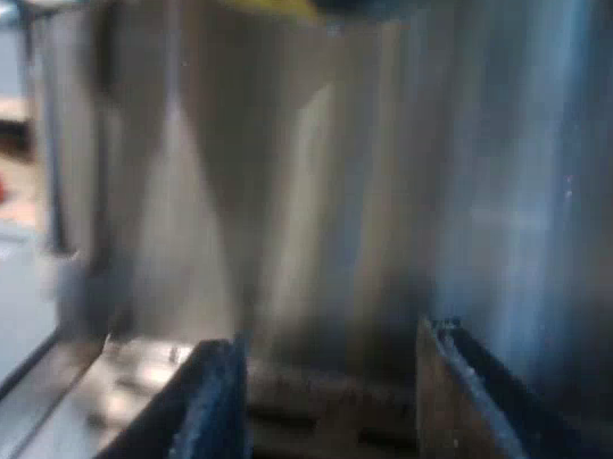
- Tell me the distance from the viewpoint to point (297, 278).
[a] 4cm
[b] 7cm
[c] 21cm
[d] 12cm
- [c]
- please estimate depth for point (594, 338)
[a] 20cm
[b] 13cm
- [a]
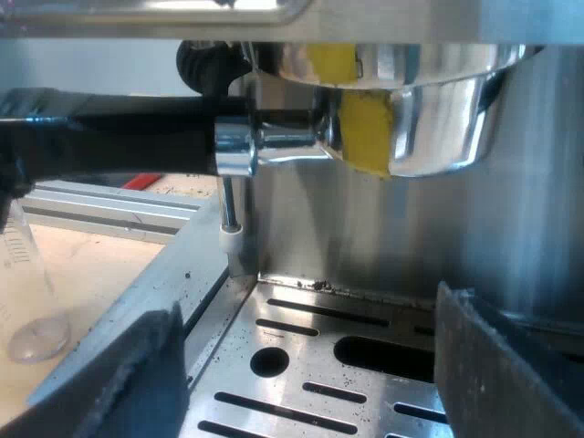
- Tell me the distance from the viewpoint to point (90, 269).
[a] 30cm
[b] 89cm
[c] 62cm
[d] 43cm
- [d]
- please estimate depth for point (84, 270)
[a] 83cm
[b] 43cm
- [b]
